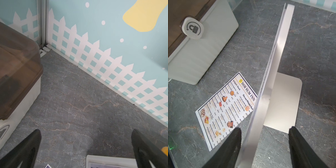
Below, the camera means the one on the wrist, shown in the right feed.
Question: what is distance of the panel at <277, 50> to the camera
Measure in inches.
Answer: 3.5

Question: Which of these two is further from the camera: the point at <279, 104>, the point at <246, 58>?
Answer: point at <246, 58>

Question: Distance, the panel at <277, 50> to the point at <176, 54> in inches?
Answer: 12.9

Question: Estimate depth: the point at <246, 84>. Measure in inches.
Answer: 13.2

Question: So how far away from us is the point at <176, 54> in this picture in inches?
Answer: 12.1

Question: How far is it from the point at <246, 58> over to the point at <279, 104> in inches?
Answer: 8.2

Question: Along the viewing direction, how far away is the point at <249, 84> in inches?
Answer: 13.0

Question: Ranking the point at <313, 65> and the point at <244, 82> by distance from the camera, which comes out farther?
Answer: point at <244, 82>

